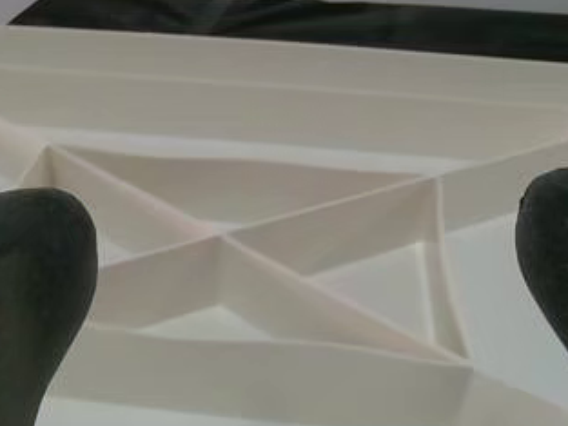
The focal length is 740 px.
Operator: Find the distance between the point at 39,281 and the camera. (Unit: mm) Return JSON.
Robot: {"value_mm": 81}
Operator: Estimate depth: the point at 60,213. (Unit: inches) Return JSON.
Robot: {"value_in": 3.6}
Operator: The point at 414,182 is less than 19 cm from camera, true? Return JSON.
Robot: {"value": false}
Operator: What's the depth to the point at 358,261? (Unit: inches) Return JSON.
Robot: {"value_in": 11.4}
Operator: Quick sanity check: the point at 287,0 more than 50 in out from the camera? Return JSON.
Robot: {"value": false}
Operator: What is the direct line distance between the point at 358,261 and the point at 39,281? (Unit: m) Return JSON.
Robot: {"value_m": 0.215}
